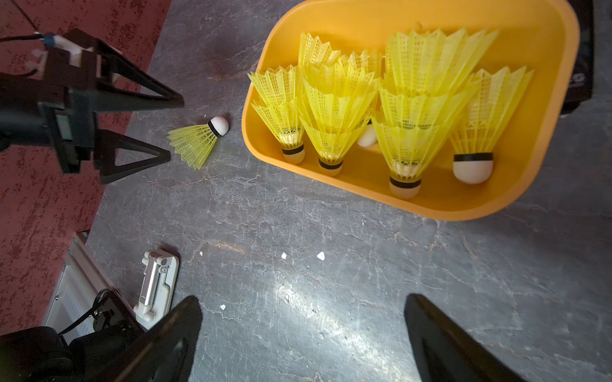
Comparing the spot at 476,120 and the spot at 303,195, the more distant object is the spot at 303,195.
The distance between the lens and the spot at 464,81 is 14.9 cm.
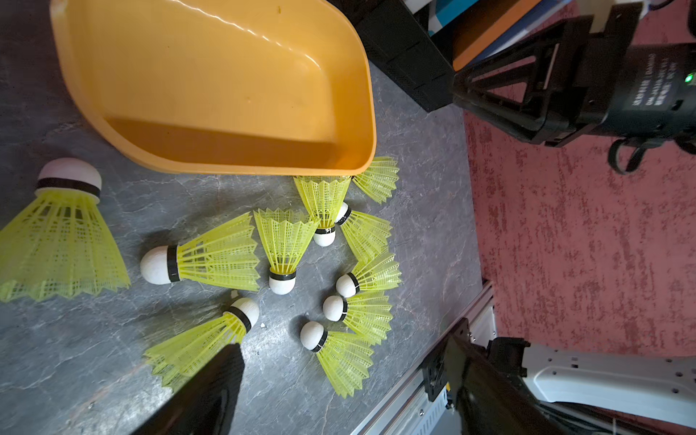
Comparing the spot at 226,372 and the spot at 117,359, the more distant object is the spot at 117,359.
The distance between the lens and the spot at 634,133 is 17.0 cm.
